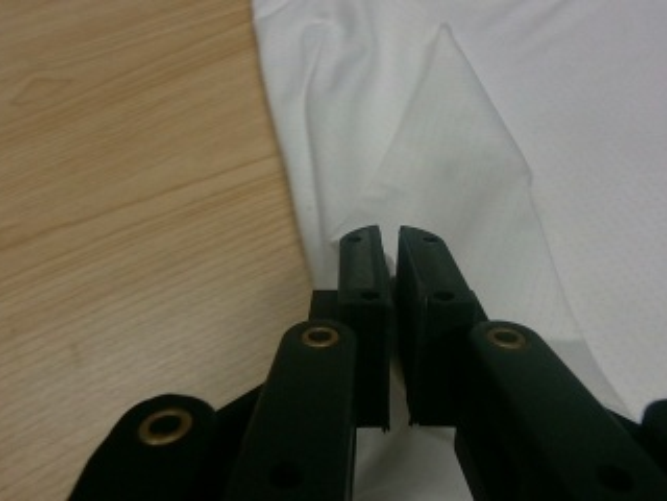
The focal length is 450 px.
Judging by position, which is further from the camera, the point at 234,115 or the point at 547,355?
the point at 234,115

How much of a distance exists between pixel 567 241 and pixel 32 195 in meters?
0.167

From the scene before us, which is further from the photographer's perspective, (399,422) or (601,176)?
(601,176)

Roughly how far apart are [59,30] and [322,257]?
14.4 centimetres

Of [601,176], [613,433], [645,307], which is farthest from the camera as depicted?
[601,176]

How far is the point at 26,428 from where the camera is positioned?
0.371 feet

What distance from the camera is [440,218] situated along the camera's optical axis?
139 millimetres

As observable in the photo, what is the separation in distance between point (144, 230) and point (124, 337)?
1.29 inches

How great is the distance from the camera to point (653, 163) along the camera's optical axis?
14.8 cm

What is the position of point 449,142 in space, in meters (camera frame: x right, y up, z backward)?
(0.039, 0.036, -0.151)

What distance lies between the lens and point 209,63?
16.9 centimetres

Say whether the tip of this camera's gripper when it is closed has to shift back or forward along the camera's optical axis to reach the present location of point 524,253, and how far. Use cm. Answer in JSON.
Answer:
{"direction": "forward", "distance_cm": 2.0}

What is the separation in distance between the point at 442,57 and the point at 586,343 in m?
0.112

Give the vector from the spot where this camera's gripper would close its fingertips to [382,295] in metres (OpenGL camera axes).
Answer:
(-0.004, 0.000, 0.033)

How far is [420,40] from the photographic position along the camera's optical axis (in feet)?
0.562

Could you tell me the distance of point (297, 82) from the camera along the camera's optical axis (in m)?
0.162

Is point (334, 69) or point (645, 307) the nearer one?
point (645, 307)

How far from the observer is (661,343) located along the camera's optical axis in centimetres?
11.9

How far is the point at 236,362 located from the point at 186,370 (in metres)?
0.013

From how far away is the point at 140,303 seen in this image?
0.418 feet

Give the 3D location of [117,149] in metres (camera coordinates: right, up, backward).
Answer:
(-0.072, 0.034, -0.152)

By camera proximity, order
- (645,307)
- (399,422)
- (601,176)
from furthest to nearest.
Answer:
1. (601,176)
2. (645,307)
3. (399,422)

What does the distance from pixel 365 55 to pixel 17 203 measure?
12.7cm

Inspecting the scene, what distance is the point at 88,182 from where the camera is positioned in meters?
0.146

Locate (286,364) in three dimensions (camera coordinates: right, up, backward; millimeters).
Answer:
(-7, -17, -67)

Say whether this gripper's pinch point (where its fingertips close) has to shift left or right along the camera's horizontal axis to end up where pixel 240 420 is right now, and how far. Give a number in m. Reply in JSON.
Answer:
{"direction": "left", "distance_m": 0.026}

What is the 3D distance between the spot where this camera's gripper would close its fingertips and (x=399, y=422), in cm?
3.5
